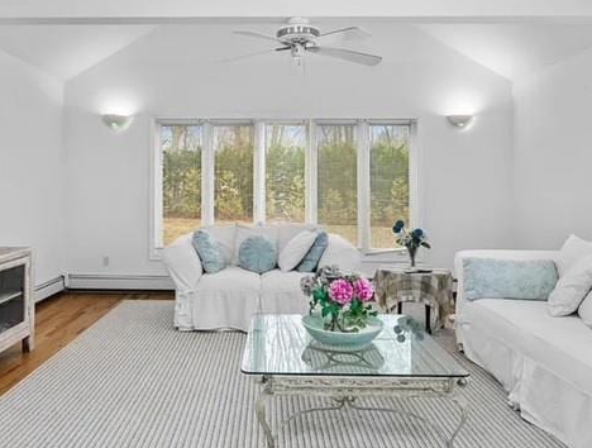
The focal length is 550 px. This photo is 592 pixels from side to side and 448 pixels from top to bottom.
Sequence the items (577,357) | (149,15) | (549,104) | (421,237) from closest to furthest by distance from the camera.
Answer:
(577,357), (149,15), (421,237), (549,104)

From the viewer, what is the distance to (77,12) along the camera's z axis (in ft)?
12.4

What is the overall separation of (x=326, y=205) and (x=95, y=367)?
3.66m

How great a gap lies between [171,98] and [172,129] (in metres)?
0.38

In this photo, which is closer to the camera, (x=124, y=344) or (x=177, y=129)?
(x=124, y=344)

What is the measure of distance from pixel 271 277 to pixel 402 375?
2.50 m

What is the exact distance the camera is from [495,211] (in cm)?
662

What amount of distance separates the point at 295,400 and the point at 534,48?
427 centimetres

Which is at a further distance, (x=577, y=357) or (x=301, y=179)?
(x=301, y=179)

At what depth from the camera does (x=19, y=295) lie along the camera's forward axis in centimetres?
389

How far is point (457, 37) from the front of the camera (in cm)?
591

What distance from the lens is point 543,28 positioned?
5.06 metres

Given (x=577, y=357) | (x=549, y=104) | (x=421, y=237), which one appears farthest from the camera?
(x=549, y=104)

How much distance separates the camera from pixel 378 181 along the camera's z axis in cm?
670

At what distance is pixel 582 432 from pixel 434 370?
0.71m

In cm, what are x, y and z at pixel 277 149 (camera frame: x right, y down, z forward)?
(-23, -89, 665)

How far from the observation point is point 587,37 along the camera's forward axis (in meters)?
4.85

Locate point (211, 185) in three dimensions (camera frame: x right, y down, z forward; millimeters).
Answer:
(-1022, -466, 6610)

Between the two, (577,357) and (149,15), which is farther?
(149,15)

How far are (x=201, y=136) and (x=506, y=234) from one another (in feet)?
12.5

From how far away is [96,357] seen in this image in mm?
3891

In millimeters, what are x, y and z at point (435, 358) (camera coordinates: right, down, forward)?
(673, 651, 2679)

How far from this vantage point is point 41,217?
573 centimetres
